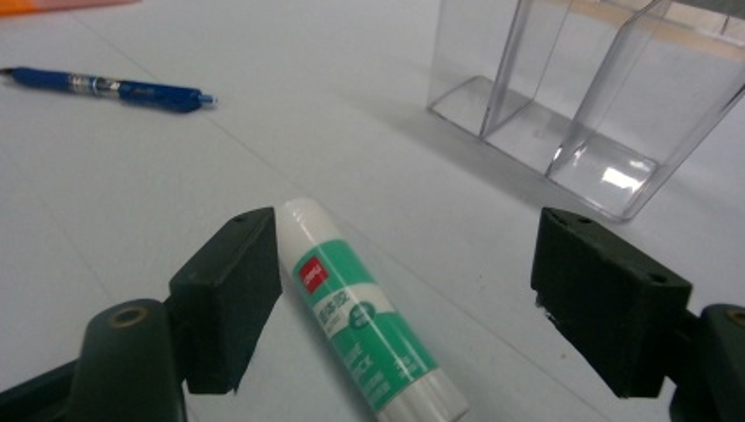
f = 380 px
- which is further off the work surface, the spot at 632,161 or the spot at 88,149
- It's the spot at 632,161.
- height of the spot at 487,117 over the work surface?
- It's 1.7 cm up.
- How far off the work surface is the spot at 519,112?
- Its height is 2.9 cm.
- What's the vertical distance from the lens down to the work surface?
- The camera is at 14.2 cm.
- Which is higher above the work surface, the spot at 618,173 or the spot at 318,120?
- It's the spot at 618,173.
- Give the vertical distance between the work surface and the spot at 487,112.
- It's 2.0 cm up.
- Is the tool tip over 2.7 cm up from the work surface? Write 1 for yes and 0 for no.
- 1
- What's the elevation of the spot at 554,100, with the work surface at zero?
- It's 4.3 cm up.
